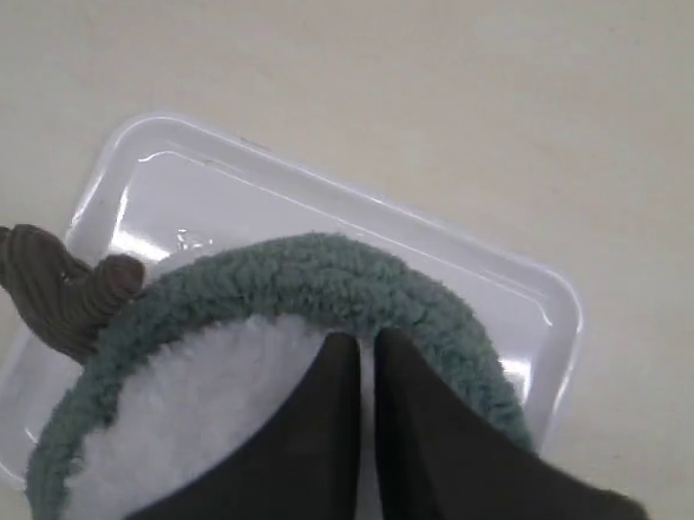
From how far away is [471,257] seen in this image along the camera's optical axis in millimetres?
309

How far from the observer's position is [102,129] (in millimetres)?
299

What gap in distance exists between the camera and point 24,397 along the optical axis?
28.6 cm

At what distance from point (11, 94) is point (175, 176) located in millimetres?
93

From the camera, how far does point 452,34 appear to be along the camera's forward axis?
0.321 meters

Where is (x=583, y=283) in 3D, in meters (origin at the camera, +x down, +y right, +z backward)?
(0.013, 0.127, -0.315)

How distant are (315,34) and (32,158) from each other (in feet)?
0.527

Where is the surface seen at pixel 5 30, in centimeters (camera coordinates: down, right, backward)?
(-12.0, -17.8, -30.0)

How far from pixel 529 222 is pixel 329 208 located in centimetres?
10.8

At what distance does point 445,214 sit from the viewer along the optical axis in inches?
12.29

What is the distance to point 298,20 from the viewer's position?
31.3 cm

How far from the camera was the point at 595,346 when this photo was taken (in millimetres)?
313

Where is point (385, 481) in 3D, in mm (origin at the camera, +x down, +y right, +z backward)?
(39, 7, -106)

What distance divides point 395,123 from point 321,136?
41mm

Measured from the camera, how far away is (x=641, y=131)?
12.85 inches

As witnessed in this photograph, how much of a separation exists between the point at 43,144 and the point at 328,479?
0.289 m

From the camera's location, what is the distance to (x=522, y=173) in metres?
0.318

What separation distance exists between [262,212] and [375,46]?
111mm
